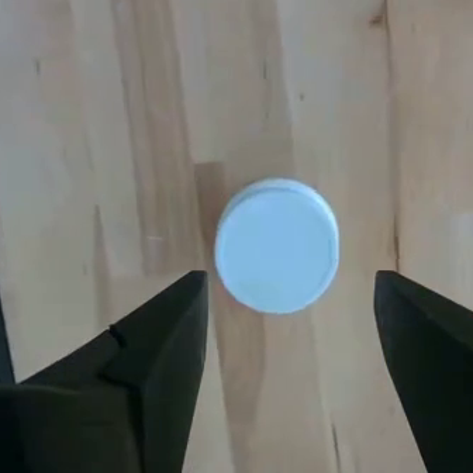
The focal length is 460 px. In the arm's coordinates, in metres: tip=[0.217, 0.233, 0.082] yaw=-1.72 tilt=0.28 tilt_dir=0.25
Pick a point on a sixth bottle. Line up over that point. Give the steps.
Sixth bottle: at (275, 245)
Where the gripper would land: (303, 278)
Error right in the picture ~ -0.007 m
Error up in the picture ~ 0.009 m
Picture right, in the arm's axes = (cos(yaw), sin(yaw)) = (cos(-1.72), sin(-1.72)) = (-0.149, -0.989)
Picture up, in the arm's axes = (-sin(yaw), cos(yaw)) = (0.989, -0.149)
Move = error right * picture right + error up * picture up = -0.007 * (-0.149, -0.989) + 0.009 * (0.989, -0.149) = (0.010, 0.006) m
Goal = tip + move = (0.217, 0.233) + (0.010, 0.006) = (0.227, 0.239) m
Length of the move = sqrt(0.010**2 + 0.006**2) = 0.012 m
Lined up already (within 0.02 m)? 0.012 < 0.02, so yes
